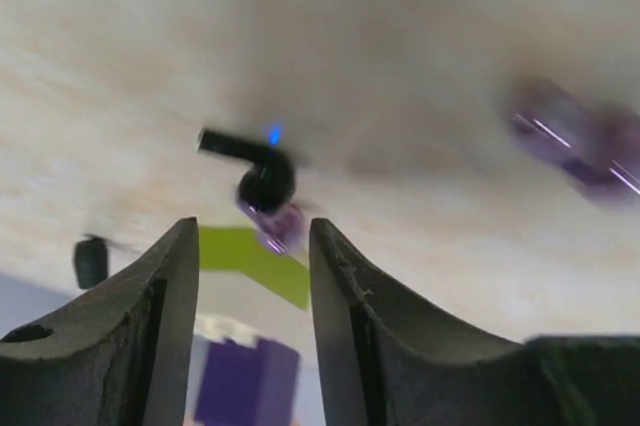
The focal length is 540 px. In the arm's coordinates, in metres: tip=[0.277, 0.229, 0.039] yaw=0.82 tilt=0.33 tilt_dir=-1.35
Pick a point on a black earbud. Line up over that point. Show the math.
Black earbud: pixel (269, 180)
Spot straight below the gripper: (262, 193)
Error right in the image ≈ 0.002 m
Error up in the image ≈ 0.002 m
Image right, in the arm's axes = (cos(yaw), sin(yaw)) = (cos(0.82), sin(0.82)) = (0.682, 0.731)
Image up, in the arm's axes = (-sin(yaw), cos(yaw)) = (-0.731, 0.682)
Move = error right · image right + error up · image up = 0.002 · (0.682, 0.731) + 0.002 · (-0.731, 0.682) = (0.000, 0.003) m
New position = tip + move = (0.277, 0.229) + (0.000, 0.003) = (0.277, 0.232) m
Distance to move = √(0.000² + 0.003²) = 0.003 m
Lined up before moving (within 0.02 m)? 0.003 < 0.02, so yes
